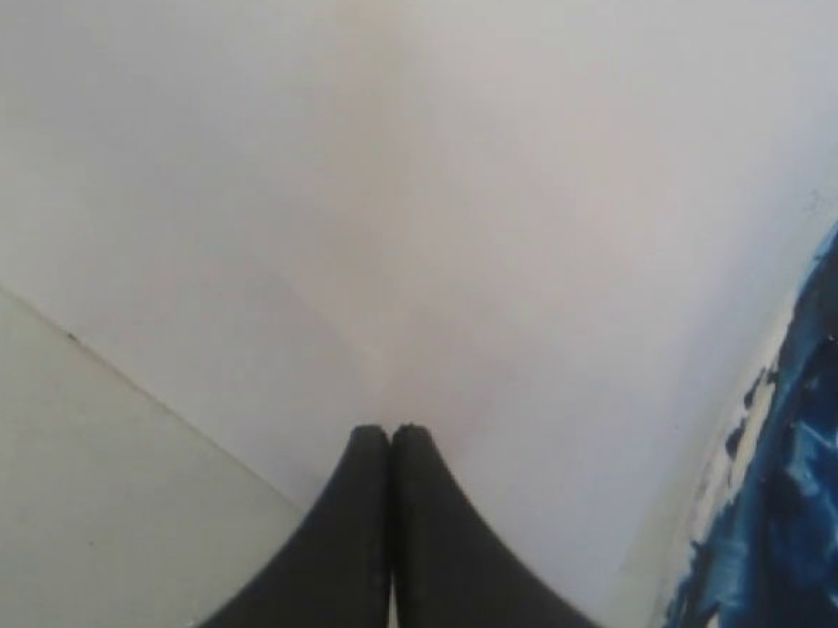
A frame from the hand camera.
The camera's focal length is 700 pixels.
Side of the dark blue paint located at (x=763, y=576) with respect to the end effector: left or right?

Right.

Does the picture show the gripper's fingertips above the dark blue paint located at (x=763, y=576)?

Yes.

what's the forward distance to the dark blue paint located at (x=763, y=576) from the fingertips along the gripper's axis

0.020 m.

